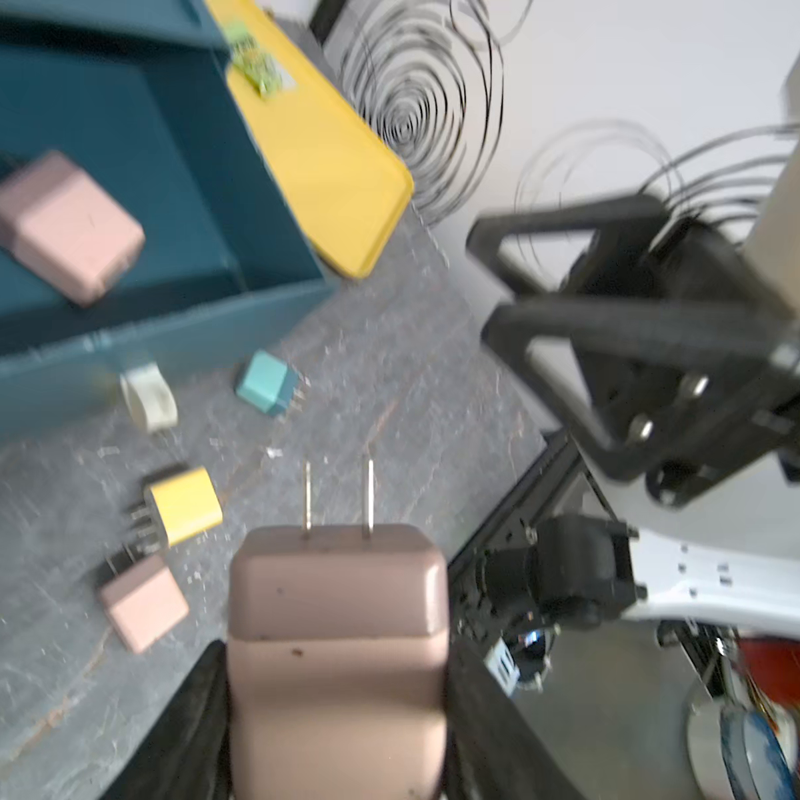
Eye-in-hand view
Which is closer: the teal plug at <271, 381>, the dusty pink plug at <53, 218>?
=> The dusty pink plug.
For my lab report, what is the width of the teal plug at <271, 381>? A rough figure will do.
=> About 0.05 meters.
